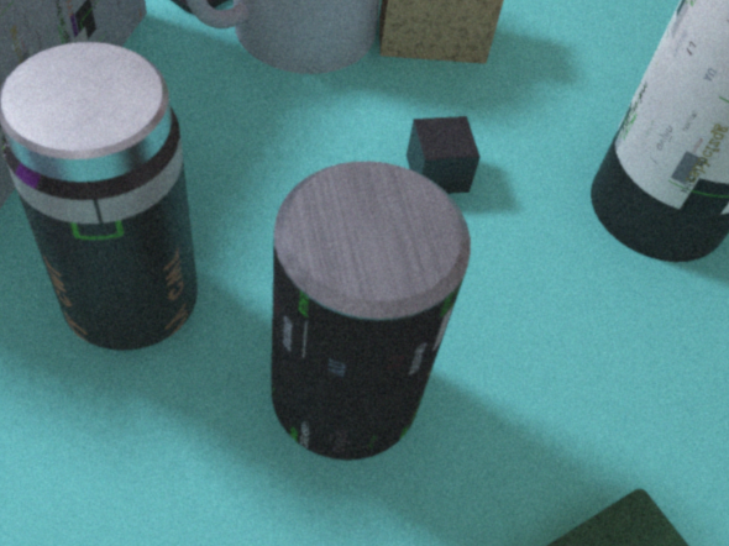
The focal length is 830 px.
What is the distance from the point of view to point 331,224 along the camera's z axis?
0.273 meters

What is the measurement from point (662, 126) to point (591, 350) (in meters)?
0.109

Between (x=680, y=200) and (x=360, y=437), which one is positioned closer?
(x=360, y=437)

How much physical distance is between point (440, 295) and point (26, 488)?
19.3cm

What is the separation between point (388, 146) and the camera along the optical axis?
46.4 centimetres

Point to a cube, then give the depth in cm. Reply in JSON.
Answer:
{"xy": [444, 152], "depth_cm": 42.5}

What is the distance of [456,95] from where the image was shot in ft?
1.618

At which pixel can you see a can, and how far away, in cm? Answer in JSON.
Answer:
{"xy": [361, 303], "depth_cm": 25.7}

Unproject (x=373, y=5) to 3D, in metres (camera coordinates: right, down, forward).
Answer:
(0.005, -0.154, 0.480)

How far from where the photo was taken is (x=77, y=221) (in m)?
0.293

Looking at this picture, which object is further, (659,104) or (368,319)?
(659,104)

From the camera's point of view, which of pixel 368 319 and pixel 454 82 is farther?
pixel 454 82

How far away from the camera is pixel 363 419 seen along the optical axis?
318mm

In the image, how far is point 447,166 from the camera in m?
0.428

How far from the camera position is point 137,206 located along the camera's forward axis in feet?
0.972

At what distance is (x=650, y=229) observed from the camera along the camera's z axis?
42.2 centimetres

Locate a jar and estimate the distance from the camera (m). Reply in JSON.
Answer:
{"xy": [103, 190], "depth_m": 0.285}

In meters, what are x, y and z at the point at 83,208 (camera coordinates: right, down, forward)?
(-0.097, -0.022, 0.287)

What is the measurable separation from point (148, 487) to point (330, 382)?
0.101m

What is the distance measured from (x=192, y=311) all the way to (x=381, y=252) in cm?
14.4
